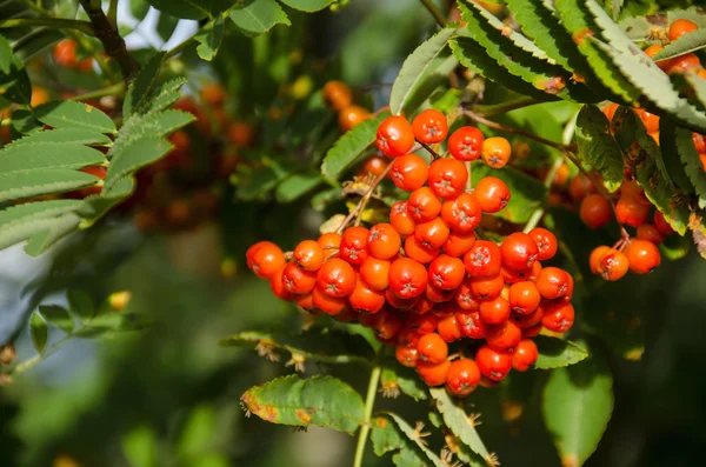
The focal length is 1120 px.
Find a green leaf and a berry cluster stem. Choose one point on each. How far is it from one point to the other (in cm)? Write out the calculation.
Green leaf: at (306, 345), depth ≈ 31.2 cm
Berry cluster stem: at (364, 200), depth ≈ 28.0 cm
Gap in the image plane ≈ 4.2 cm
Depth gap = 31.2 − 28.0 = 3.2 cm
Distance = √(gap in the image plane² + depth gap²) = √(4.2² + 3.2²) = 5.3 cm
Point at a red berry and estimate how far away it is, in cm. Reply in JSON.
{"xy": [407, 278], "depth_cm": 25.9}
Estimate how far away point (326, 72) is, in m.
0.39
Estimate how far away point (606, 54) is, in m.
0.23
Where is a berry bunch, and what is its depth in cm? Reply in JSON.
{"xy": [434, 266], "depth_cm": 26.2}
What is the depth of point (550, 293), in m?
0.27
